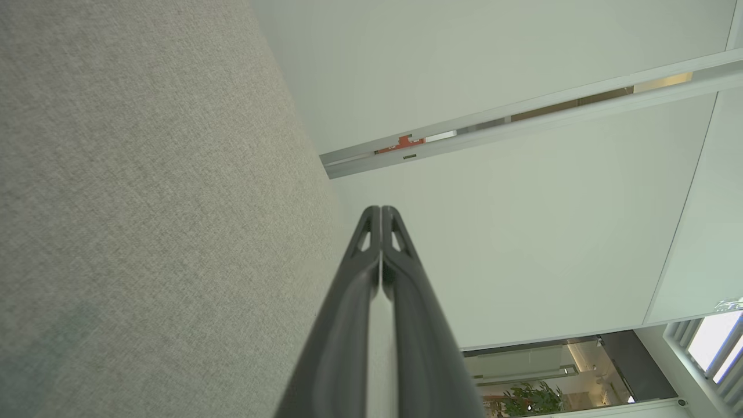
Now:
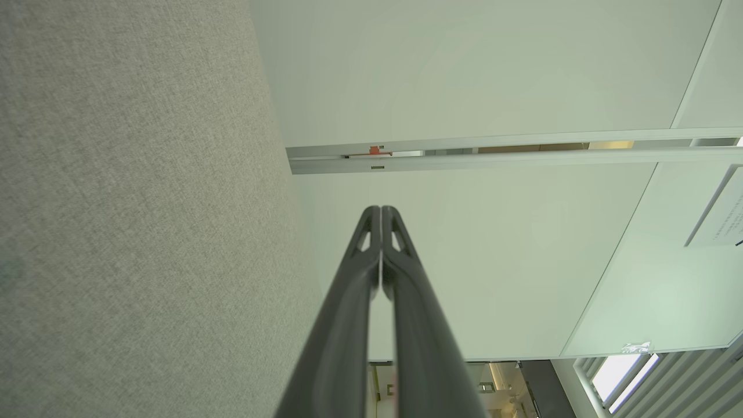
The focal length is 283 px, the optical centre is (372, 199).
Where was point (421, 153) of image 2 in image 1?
[453, 133]
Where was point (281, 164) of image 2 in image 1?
[315, 166]
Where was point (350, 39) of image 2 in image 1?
[359, 37]
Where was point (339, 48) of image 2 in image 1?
[351, 48]
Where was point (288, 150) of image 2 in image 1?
[322, 155]
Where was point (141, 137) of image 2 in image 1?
[188, 152]
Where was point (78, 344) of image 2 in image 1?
[163, 331]
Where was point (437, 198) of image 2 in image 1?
[476, 176]
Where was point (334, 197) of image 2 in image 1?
[372, 193]
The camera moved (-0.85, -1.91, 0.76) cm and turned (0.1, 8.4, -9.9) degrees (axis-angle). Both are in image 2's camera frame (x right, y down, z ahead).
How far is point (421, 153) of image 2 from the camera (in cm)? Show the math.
Match in image 1: (453, 133)
Lens distortion: small
With the camera's turn undone = (453, 133) rotated by (-0.1, -8.4, 9.9) degrees = (419, 147)
Disparity in y = 147 − 153 = -6 px, too small to triangulate
Depth ≈ 74.9 cm
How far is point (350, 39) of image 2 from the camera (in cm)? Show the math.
Match in image 1: (359, 37)
Lens distortion: small
With the camera's turn undone = (359, 37) rotated by (-0.1, -8.4, 9.9) degrees = (346, 33)
Disparity in y = 33 − 39 = -6 px, too small to triangulate
Depth ≈ 61.3 cm
